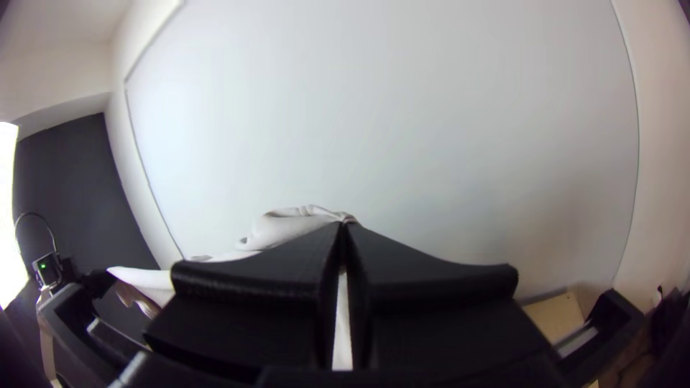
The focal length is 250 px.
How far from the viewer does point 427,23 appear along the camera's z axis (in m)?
0.40

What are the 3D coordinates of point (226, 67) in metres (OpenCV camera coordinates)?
(-0.306, -0.252, 0.560)

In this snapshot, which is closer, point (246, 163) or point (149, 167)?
point (246, 163)

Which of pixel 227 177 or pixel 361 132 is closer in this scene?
pixel 361 132

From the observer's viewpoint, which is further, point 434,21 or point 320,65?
point 320,65

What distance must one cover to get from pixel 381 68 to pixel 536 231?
1.712 ft

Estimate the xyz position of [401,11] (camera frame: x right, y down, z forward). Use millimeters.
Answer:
(112, -295, 404)

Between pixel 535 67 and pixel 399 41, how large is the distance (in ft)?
0.93

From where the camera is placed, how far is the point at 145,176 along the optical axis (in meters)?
0.87

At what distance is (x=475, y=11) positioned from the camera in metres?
0.36

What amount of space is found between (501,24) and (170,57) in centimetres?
92.7

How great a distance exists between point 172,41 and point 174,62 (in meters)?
0.08

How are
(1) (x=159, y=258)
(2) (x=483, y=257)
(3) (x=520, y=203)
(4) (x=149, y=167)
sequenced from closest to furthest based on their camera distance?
1. (3) (x=520, y=203)
2. (2) (x=483, y=257)
3. (4) (x=149, y=167)
4. (1) (x=159, y=258)

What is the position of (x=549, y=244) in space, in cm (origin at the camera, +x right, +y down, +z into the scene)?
(52.1, 20.5, 43.8)

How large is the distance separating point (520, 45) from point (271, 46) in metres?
0.54

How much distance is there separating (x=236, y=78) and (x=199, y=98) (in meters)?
0.17

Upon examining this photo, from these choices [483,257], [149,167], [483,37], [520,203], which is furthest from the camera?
[149,167]

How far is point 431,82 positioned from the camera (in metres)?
0.43

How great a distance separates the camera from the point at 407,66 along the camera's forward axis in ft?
1.43

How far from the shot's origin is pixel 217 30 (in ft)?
1.76

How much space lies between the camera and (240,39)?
52.4 centimetres

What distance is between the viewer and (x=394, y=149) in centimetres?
49.5

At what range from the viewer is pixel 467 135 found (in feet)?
1.45
